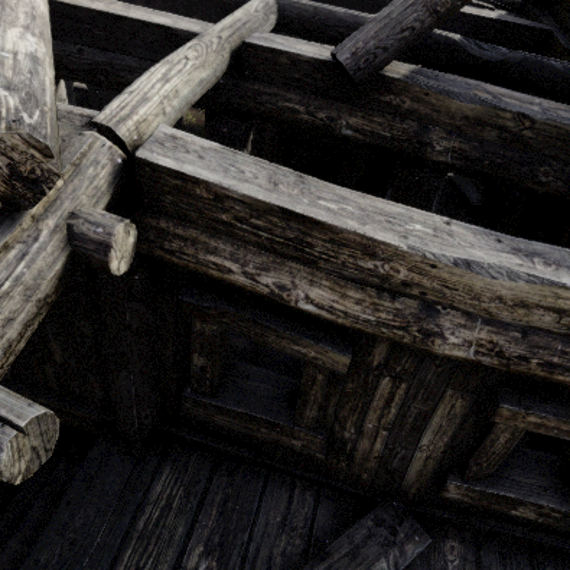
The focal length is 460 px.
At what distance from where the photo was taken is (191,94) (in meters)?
3.61

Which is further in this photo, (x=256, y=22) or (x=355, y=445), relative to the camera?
(x=256, y=22)

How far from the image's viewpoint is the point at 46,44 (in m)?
3.06

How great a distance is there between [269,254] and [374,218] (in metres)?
0.72

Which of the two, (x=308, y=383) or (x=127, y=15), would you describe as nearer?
(x=308, y=383)

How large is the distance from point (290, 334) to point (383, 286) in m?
0.82

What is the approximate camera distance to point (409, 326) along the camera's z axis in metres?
3.00

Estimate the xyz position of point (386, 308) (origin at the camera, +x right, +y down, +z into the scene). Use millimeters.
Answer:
(659, 135, 3000)

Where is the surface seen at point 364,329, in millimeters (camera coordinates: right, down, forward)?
(541, 286, 3141)

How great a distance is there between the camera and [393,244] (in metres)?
2.71

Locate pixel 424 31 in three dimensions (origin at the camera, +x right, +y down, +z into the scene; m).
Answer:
(1.33, -2.40, 4.12)

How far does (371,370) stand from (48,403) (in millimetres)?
3254

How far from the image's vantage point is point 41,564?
3990 millimetres

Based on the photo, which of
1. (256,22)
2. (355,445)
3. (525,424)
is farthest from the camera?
(256,22)

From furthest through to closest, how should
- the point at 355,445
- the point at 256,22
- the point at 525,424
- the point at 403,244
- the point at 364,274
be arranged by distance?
the point at 256,22
the point at 355,445
the point at 525,424
the point at 364,274
the point at 403,244

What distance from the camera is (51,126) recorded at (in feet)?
7.61

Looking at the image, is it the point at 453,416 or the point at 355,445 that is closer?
the point at 453,416

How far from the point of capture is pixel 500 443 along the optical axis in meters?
3.62

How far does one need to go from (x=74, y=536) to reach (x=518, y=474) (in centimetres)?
383

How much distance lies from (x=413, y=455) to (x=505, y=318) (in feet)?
5.76

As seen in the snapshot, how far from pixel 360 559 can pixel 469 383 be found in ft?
6.47

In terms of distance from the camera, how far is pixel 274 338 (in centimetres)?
348

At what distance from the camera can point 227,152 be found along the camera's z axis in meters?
2.95
